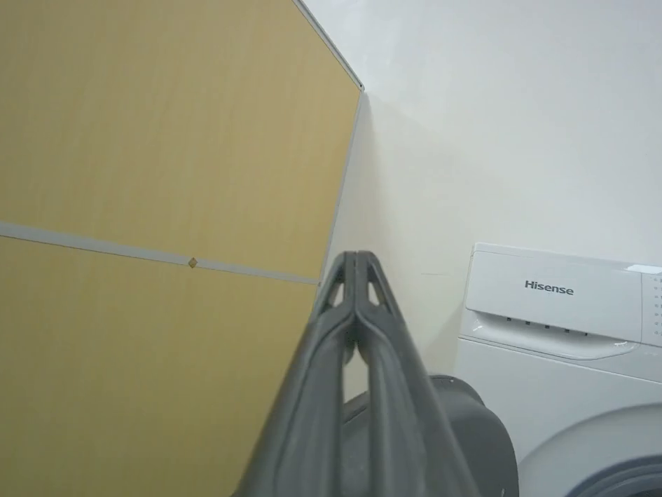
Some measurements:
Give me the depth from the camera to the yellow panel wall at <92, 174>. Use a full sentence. Measured from the camera, the yellow panel wall at <92, 174> is 57 cm away.
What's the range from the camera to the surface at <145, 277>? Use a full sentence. From the lens, the surface at <145, 277> is about 67 cm away.
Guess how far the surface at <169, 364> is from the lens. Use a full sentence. The surface at <169, 364> has a depth from the camera of 75 cm.
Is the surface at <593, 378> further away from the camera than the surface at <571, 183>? no
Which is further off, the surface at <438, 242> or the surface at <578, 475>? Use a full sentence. Of the two, the surface at <438, 242> and the surface at <578, 475>, the farther is the surface at <438, 242>.
